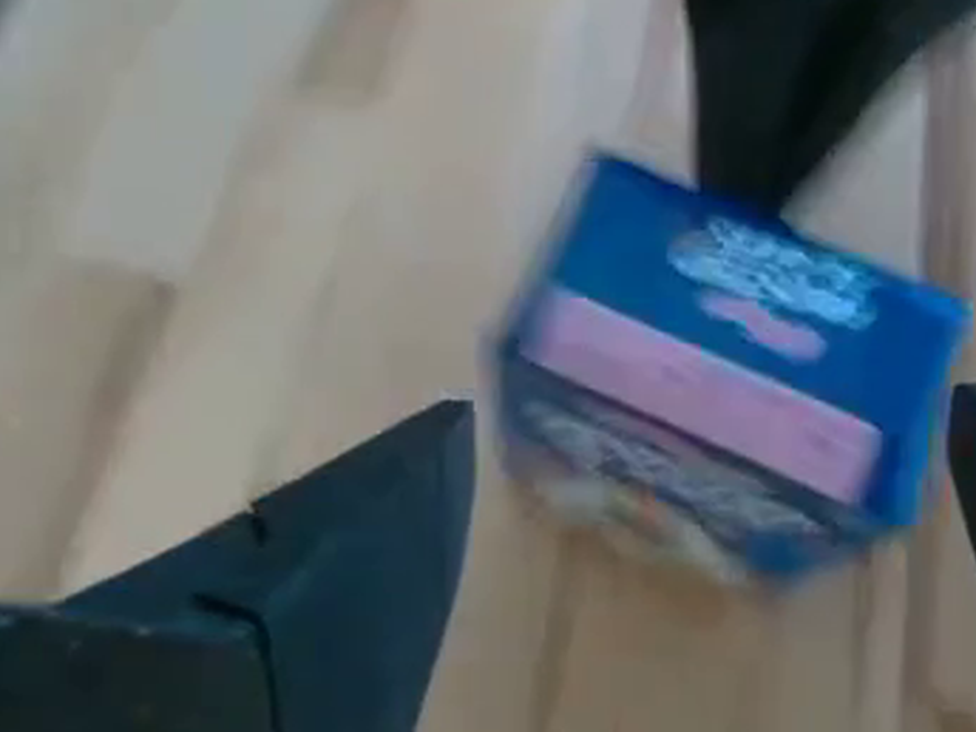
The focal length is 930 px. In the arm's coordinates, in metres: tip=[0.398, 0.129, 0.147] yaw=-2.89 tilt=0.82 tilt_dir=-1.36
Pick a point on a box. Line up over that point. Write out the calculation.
Box: pixel (727, 361)
Where the gripper would land: (634, 591)
Offset right in the picture ≈ 0.008 m
Offset up in the picture ≈ 0.019 m
Picture right, in the arm's axes = (cos(yaw), sin(yaw)) = (cos(-2.89), sin(-2.89)) = (-0.969, -0.249)
Picture up, in the arm's axes = (-sin(yaw), cos(yaw)) = (0.249, -0.969)
Move = offset right × picture right + offset up × picture up = 0.008 × (-0.969, -0.249) + 0.019 × (0.249, -0.969) = (-0.003, -0.020) m
Target = tip + move = (0.398, 0.129) + (-0.003, -0.020) = (0.395, 0.109) m
Distance to move = √((-0.003)² + (-0.020)²) = 0.02022 m
Lined up to begin with (within 0.02 m)? 0.02022 ≥ 0.02, so no
